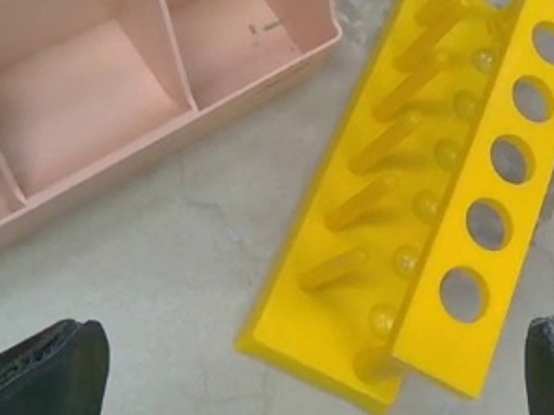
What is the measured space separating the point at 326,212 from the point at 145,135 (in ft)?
0.314

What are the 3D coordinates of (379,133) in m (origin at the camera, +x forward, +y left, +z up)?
(0.398, -0.052, 0.037)

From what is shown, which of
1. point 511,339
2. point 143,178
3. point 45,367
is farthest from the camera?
point 511,339

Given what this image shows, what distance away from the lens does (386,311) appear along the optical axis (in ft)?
1.230

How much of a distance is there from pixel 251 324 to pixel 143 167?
0.278 feet

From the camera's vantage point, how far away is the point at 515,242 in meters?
0.314

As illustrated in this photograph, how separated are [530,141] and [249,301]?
145 millimetres

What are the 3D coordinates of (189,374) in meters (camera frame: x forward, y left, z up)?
(0.357, 0.037, -0.073)

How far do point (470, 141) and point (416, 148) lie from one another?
71 millimetres

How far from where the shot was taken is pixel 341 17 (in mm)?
427

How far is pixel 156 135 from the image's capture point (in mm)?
336

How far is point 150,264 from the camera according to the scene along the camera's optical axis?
1.196 feet

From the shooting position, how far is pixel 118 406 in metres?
0.345

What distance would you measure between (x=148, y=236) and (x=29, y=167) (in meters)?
0.061

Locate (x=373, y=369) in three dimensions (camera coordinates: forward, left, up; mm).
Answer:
(358, -44, -72)

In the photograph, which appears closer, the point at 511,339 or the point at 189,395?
the point at 189,395

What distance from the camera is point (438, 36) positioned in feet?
1.269

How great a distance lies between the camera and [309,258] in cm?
37.2

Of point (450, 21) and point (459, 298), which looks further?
point (450, 21)

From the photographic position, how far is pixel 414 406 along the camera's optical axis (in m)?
0.382

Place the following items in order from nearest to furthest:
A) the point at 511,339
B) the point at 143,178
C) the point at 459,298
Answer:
the point at 459,298
the point at 143,178
the point at 511,339

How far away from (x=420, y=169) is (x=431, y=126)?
22mm

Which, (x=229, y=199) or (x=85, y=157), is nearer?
(x=85, y=157)
